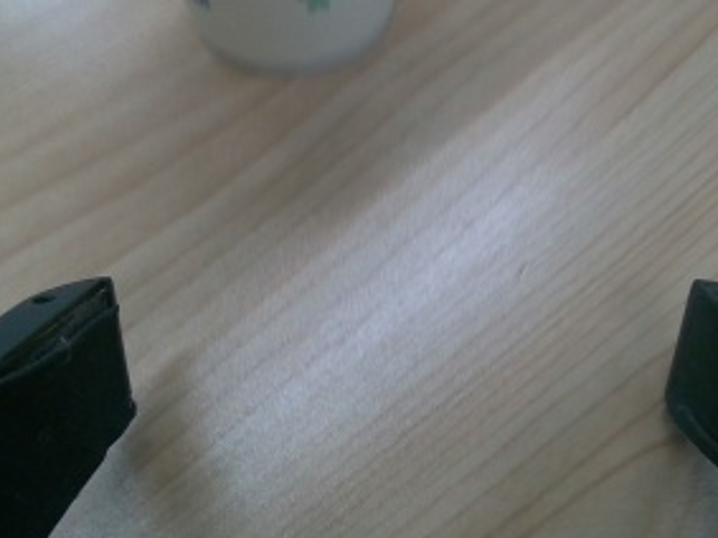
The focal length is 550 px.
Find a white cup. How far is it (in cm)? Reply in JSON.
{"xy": [287, 29], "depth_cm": 12.8}
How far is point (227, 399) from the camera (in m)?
0.098
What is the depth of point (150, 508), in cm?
9.1
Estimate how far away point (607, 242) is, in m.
0.110
